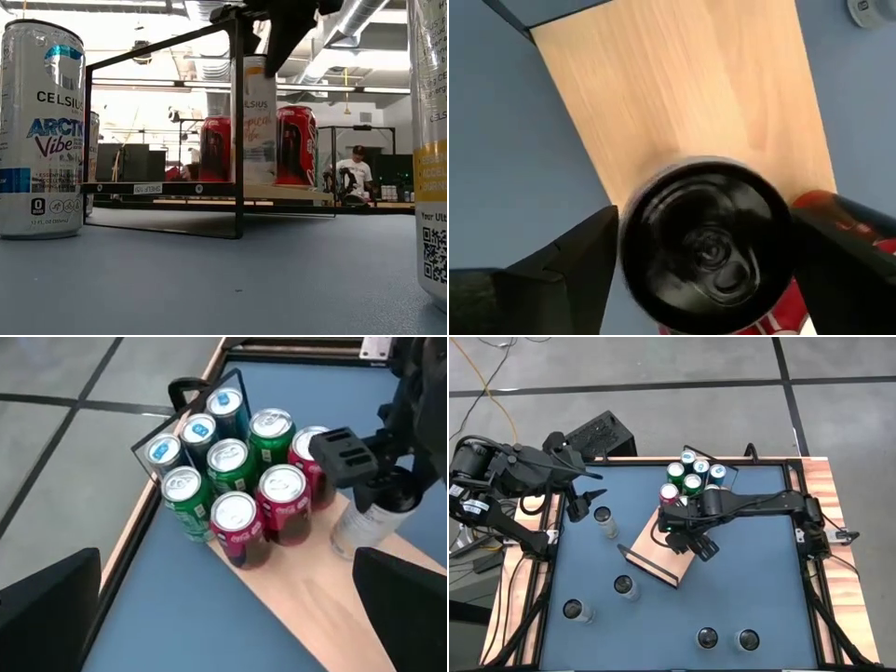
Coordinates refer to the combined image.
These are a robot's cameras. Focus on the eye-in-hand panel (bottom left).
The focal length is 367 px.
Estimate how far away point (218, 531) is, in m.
0.44
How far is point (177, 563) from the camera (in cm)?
60.9
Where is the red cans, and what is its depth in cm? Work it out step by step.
Location: (264, 509)
Edge pixels: (261, 505), (309, 505)
Size in the image = 309 - 261 = 48 px
Actual size: about 6.0 cm
Depth = focal length * actual size / size in the image = 367 * 6.0 / 48 = 45.9 cm
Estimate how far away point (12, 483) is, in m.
1.92
